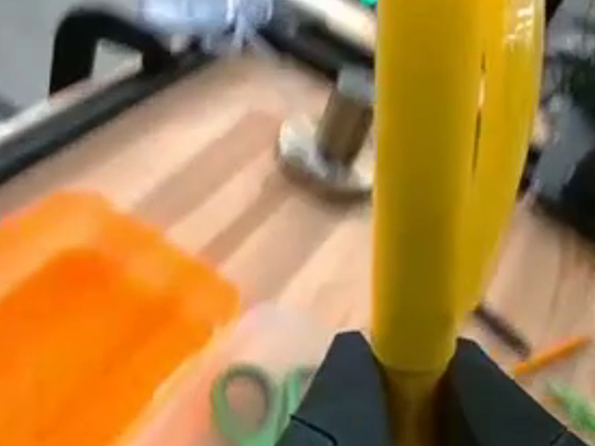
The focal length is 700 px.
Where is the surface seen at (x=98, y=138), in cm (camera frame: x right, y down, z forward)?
(-14.4, -6.1, 53.0)

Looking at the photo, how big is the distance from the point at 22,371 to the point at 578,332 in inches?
15.58

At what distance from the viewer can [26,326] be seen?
394mm

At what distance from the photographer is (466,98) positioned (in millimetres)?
77

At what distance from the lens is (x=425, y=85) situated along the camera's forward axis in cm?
7.6

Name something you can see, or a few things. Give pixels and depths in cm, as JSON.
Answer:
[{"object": "marker", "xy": [451, 100], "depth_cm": 7.6}]

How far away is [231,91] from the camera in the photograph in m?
0.63

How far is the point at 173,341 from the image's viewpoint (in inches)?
16.24

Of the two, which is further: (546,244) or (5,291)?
(546,244)

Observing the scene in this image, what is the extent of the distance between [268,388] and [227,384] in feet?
0.08

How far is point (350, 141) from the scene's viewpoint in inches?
21.92

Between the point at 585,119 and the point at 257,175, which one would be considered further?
the point at 585,119

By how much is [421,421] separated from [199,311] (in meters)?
0.35

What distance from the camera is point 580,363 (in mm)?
504

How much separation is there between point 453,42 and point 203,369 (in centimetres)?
32.8

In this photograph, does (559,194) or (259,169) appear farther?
(559,194)

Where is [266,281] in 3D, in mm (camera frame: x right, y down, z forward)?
(-20, 40, 478)

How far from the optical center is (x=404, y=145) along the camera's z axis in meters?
0.08
